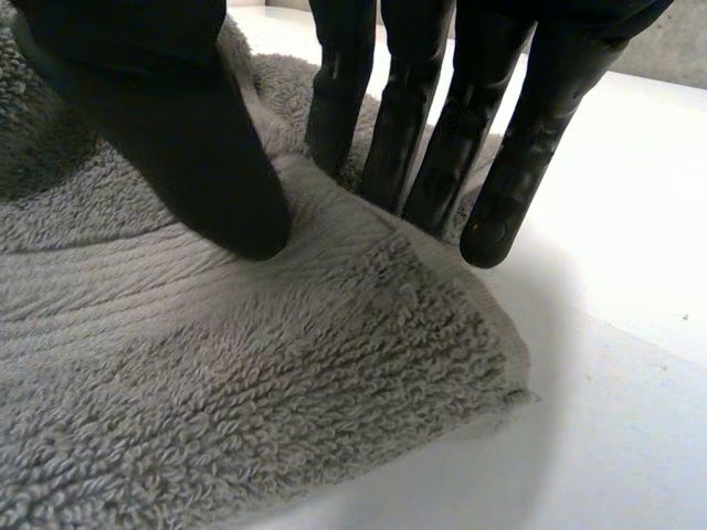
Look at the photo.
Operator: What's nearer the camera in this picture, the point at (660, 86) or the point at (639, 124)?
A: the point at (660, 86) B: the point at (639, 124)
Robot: B
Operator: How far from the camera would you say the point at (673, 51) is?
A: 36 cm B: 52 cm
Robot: B
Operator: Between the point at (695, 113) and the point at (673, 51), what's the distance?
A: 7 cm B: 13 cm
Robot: B
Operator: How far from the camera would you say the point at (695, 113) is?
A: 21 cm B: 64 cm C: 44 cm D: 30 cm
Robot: C
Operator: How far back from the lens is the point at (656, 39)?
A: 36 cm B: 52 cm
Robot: B
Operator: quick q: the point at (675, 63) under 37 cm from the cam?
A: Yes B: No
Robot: B
